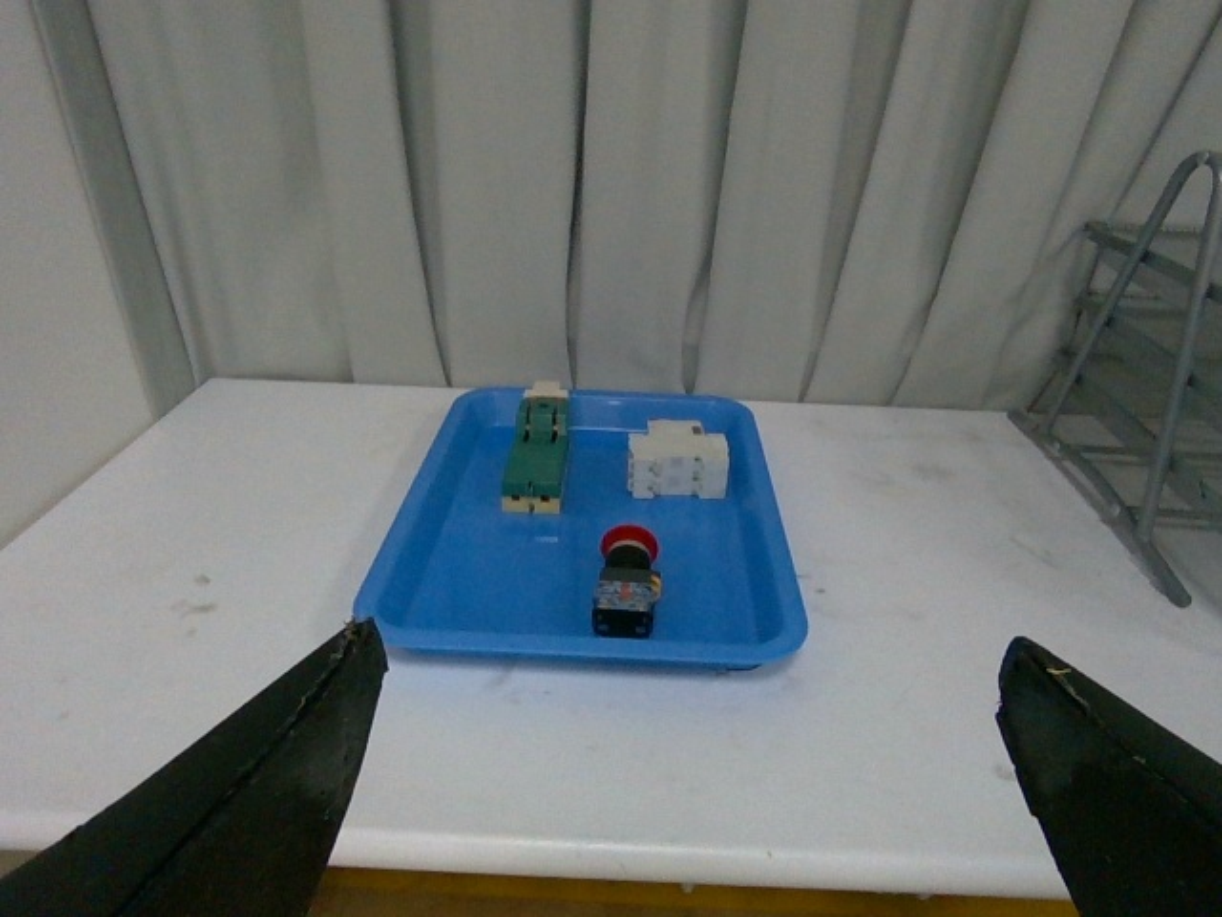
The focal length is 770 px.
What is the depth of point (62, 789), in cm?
36.9
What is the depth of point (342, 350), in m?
0.73
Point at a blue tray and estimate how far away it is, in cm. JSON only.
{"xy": [575, 612], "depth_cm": 48.8}
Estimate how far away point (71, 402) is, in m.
0.60
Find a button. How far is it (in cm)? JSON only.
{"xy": [629, 583], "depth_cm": 46.1}
